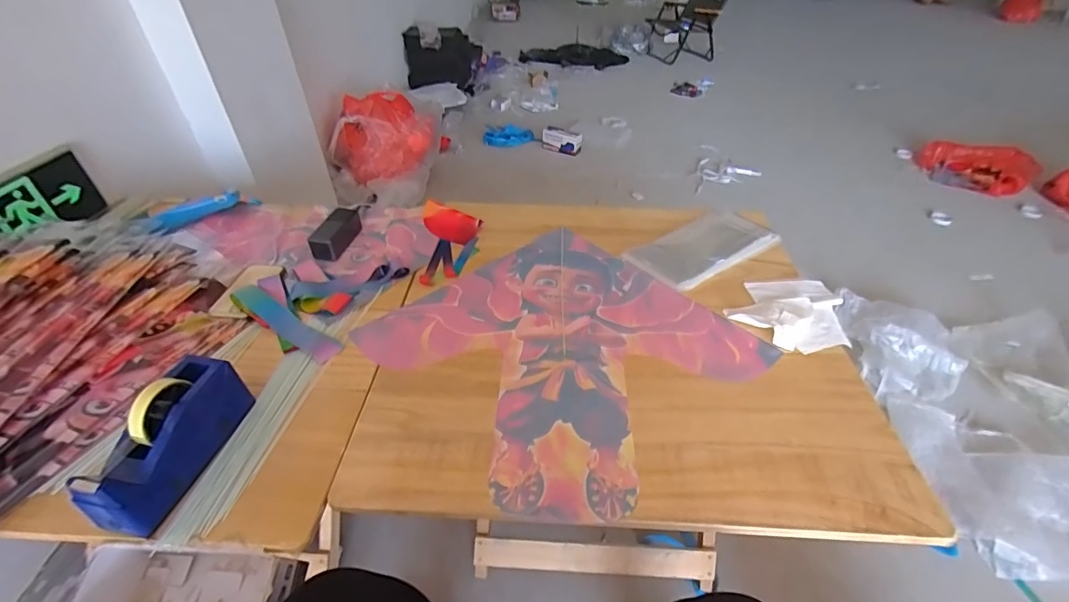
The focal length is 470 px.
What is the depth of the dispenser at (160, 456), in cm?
60.1
